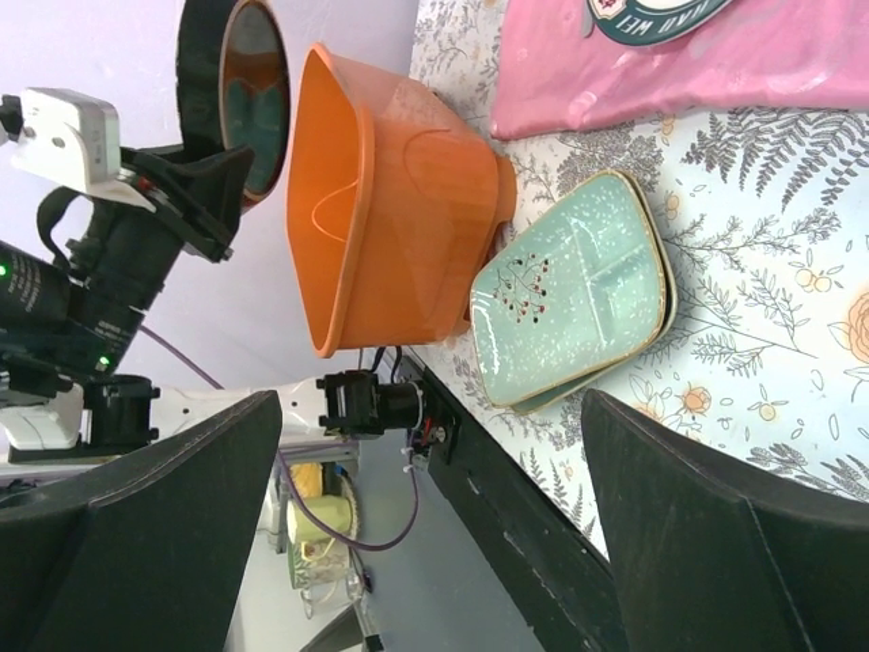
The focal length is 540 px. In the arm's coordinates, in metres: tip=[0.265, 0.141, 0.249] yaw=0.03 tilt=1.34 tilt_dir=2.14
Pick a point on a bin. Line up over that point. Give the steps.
Bin: at (394, 204)
Going straight down, the gripper lands: right of the picture
Error right in the picture ≈ -0.292 m
Error up in the picture ≈ 0.168 m
Picture right, in the arm's axes = (cos(yaw), sin(yaw)) = (cos(0.03), sin(0.03)) = (1.000, 0.030)
Picture up, in the arm's axes = (-sin(yaw), cos(yaw)) = (-0.030, 1.000)
Move = error right * picture right + error up * picture up = -0.292 * (1.000, 0.030) + 0.168 * (-0.030, 1.000) = (-0.297, 0.159) m
Target = tip + move = (0.265, 0.141) + (-0.297, 0.159) = (-0.032, 0.300) m
Length of the move = sqrt((-0.297)^2 + 0.159^2) = 0.337 m
Lined up before moving (within 0.02 m)? 0.337 >= 0.02, so no
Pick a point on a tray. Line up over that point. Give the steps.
Tray: at (577, 292)
Going straight down, the gripper lands: right of the picture
Error right in the picture ≈ -0.188 m
Error up in the picture ≈ 0.081 m
Picture right, in the arm's axes = (cos(yaw), sin(yaw)) = (cos(0.03), sin(0.03)) = (1.000, 0.030)
Picture up, in the arm's axes = (-sin(yaw), cos(yaw)) = (-0.030, 1.000)
Move = error right * picture right + error up * picture up = -0.188 * (1.000, 0.030) + 0.081 * (-0.030, 1.000) = (-0.190, 0.075) m
Target = tip + move = (0.265, 0.141) + (-0.190, 0.075) = (0.075, 0.216) m
Length of the move = sqrt((-0.190)^2 + 0.075^2) = 0.204 m
Lined up before moving (within 0.02 m)? 0.204 >= 0.02, so no
